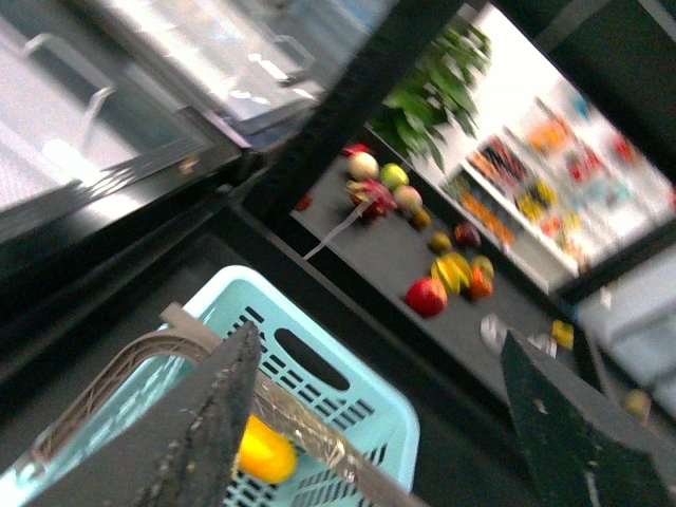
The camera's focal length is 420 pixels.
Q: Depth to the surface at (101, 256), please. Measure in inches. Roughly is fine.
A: 19
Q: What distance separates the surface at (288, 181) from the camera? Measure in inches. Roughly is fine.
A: 28
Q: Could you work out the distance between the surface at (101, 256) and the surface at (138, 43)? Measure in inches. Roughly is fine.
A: 17
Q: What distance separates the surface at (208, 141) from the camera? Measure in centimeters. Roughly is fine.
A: 65
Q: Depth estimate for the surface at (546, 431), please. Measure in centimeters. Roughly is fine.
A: 8
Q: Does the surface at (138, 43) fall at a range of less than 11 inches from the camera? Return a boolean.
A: False
